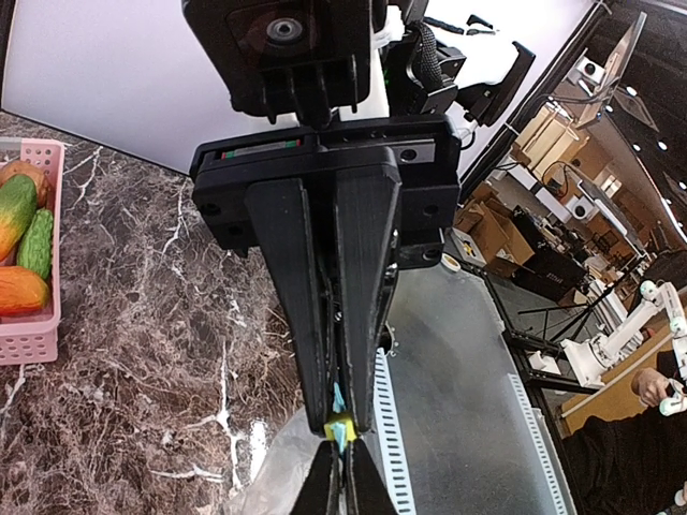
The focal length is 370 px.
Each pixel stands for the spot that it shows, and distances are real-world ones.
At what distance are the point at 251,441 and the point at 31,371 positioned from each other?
24.1cm

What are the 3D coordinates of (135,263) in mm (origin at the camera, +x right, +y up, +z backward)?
(-257, -5, -430)

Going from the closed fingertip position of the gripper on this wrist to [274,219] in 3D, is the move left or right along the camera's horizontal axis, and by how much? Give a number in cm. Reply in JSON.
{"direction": "left", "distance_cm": 2.1}

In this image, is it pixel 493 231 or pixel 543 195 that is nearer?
pixel 543 195

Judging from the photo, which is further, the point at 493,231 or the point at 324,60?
the point at 493,231

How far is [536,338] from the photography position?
814mm

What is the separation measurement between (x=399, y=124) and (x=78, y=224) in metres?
0.47

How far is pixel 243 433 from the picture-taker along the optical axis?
13.85 inches

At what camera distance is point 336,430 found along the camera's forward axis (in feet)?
0.31

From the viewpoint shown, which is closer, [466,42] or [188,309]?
[466,42]

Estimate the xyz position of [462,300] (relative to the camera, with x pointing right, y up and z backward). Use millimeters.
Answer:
(291, -95, -802)

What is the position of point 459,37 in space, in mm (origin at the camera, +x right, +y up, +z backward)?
(111, 197, -272)

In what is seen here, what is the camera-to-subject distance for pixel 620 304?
3194 millimetres

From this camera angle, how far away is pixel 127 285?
40.1 cm

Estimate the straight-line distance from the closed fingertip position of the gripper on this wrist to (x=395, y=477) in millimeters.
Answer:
381

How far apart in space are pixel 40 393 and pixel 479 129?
0.82 meters

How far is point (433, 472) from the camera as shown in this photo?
428 mm

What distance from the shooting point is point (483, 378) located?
63.4cm

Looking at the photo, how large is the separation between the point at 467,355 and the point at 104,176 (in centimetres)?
71.7

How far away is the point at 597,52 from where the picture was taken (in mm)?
522

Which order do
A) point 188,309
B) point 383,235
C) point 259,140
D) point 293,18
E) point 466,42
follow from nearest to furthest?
point 293,18
point 383,235
point 259,140
point 466,42
point 188,309

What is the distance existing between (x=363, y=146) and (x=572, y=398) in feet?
8.68

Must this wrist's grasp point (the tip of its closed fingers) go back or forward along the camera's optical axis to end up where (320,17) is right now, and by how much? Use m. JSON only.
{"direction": "back", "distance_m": 0.032}

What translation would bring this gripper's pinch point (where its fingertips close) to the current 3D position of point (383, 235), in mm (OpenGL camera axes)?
(12, 61, -15)

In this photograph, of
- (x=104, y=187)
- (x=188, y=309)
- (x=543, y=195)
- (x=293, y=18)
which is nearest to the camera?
(x=293, y=18)

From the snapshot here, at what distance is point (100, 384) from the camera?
0.30 meters

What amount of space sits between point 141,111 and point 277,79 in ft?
2.09
